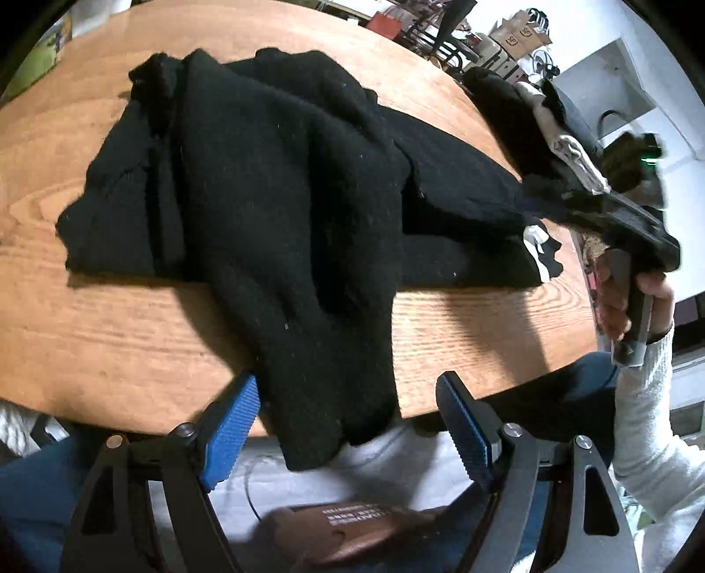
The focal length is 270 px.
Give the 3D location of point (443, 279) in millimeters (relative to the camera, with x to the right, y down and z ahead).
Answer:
(70, -16, 201)

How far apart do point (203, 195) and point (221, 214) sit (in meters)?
0.012

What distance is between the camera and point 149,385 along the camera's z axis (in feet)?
0.341

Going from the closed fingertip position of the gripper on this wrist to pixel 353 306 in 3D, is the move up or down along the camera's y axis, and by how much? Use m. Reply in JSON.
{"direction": "up", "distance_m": 0.032}

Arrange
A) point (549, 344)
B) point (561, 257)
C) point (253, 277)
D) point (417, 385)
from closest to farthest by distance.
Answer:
point (253, 277), point (417, 385), point (549, 344), point (561, 257)

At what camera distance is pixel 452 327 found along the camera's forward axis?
0.204 metres

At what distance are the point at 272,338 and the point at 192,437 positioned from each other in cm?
5.6

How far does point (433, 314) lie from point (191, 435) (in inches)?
6.98

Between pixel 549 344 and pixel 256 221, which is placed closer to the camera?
pixel 256 221

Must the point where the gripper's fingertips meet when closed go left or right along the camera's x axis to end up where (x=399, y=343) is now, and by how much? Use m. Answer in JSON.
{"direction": "right", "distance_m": 0.033}

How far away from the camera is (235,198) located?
10.2cm

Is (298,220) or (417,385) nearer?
(298,220)

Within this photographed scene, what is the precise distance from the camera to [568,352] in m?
0.331

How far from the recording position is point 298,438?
0.378ft

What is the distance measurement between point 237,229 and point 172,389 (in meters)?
0.086

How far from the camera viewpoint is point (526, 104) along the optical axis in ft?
1.292

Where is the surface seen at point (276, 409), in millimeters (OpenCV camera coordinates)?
(-34, 50, 113)

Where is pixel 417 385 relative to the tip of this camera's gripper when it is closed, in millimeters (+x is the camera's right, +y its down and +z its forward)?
(45, 23, 45)

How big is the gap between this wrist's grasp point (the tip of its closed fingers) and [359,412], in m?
0.024

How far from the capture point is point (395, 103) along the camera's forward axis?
278 mm

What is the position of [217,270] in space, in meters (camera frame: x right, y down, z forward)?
(-0.056, -0.012, 0.103)

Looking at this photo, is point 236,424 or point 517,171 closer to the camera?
point 236,424

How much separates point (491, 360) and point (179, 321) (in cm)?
24.0

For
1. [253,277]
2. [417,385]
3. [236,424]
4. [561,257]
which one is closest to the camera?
[236,424]

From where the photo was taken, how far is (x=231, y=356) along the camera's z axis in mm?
129

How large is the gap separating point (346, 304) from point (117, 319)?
0.402 feet

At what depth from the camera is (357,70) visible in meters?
0.271
